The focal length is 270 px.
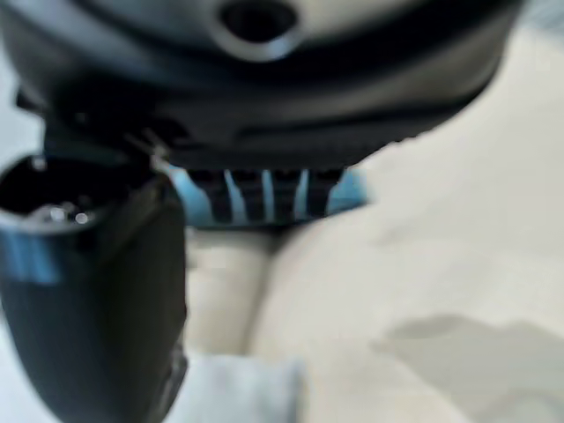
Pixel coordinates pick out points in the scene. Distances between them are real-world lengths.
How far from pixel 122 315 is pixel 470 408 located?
205 mm

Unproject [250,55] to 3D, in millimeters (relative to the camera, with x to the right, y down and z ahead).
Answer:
(-5, -28, 45)

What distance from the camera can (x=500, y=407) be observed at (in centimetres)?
15.2

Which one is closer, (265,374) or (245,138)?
(245,138)

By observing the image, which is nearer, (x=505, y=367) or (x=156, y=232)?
(x=156, y=232)

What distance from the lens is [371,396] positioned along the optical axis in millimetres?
216

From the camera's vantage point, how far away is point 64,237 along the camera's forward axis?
5.1 cm

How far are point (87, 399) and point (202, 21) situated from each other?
0.296 ft

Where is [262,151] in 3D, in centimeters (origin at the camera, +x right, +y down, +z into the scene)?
(-0.5, -1.8, 6.8)

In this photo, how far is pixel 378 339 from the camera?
0.240m

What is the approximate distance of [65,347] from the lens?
0.200 ft

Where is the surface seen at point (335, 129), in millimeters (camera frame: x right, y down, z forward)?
(12, -21, 60)

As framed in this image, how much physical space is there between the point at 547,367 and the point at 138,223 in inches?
8.52

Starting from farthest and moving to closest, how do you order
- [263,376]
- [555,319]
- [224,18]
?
[263,376], [555,319], [224,18]

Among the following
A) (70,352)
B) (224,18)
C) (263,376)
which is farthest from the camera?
(263,376)

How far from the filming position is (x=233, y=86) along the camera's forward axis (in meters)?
0.048

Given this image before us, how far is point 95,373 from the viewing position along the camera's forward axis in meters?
0.066

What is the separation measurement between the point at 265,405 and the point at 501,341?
8.87 inches

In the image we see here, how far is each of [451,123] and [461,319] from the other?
0.796 feet

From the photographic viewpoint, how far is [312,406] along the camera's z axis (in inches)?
10.17

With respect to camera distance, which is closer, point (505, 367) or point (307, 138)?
point (307, 138)

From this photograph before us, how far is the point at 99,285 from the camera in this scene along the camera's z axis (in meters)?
0.057
